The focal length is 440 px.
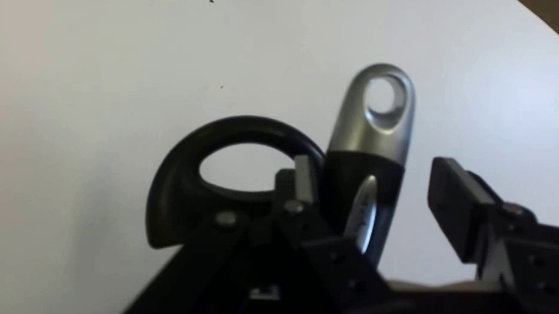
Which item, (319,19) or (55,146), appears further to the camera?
(319,19)

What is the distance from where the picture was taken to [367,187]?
14.8cm

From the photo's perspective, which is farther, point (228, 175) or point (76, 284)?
point (228, 175)

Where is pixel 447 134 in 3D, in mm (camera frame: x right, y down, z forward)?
(131, -17, 338)

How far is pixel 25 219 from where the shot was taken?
0.268 m

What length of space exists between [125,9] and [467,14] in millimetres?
280

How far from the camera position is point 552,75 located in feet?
1.223

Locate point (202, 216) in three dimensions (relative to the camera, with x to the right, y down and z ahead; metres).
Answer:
(-0.029, 0.022, 0.167)

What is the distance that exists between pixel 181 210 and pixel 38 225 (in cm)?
14.6

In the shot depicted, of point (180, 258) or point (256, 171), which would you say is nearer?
point (180, 258)

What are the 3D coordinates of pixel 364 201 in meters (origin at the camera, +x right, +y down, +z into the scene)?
(0.029, 0.015, 0.147)

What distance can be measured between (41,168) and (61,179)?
0.014m

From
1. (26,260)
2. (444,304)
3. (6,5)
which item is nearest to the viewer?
(444,304)

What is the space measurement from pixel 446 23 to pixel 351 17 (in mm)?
85

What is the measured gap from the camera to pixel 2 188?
10.60 inches

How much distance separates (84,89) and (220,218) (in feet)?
0.713

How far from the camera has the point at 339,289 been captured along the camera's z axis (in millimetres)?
89

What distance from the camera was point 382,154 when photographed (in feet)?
0.489

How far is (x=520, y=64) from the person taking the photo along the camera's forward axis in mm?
369

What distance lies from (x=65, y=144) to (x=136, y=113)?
4.7cm

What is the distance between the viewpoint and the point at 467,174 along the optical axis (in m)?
0.150

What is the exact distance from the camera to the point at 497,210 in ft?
0.415

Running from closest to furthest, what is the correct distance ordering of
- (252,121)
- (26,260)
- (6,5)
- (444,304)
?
(444,304) < (252,121) < (26,260) < (6,5)
